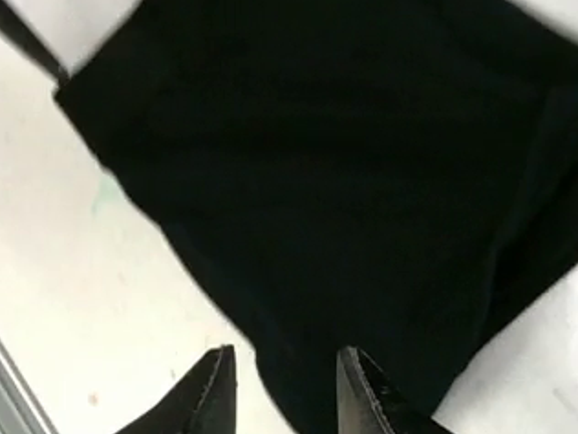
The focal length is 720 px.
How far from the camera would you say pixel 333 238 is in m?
0.29

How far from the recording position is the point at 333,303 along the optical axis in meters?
0.29

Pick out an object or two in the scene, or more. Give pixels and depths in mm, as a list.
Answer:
- black underwear (372, 132): 272 mm

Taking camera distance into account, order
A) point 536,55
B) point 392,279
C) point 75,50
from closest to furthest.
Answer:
point 536,55 < point 392,279 < point 75,50

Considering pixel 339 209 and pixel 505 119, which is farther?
pixel 339 209

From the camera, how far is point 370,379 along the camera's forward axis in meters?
0.12

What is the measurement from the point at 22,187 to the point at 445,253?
0.26m

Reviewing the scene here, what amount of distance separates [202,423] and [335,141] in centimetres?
19.5

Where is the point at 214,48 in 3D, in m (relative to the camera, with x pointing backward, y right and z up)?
(-0.308, -0.032, 0.072)

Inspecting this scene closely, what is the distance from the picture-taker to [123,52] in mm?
337

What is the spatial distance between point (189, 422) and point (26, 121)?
1.131ft

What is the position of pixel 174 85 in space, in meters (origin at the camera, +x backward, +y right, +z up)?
(-0.324, -0.051, 0.059)

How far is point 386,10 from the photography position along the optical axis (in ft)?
0.86

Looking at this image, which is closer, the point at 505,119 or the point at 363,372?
the point at 363,372

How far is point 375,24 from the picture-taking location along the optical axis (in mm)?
266

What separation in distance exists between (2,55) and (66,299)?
5.62 inches

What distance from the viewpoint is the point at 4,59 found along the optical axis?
40.6cm

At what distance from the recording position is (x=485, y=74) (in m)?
0.24
